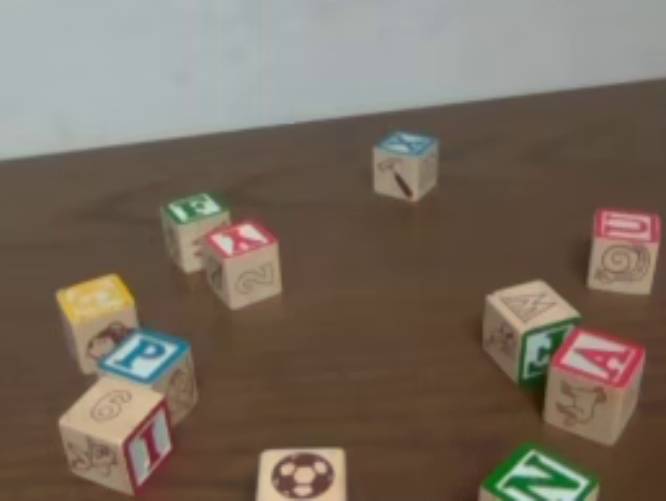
**Question:** To grasp the plain-sided block at [406, 153], what opening width is needed?
Options: 39 millimeters | 22 millimeters | 7 millimeters | 13 millimeters
**Answer:** 39 millimeters

**Question:** The plain-sided block at [406, 153] — depth?
Options: 243 millimeters | 496 millimeters | 2063 millimeters | 1011 millimeters
**Answer:** 496 millimeters

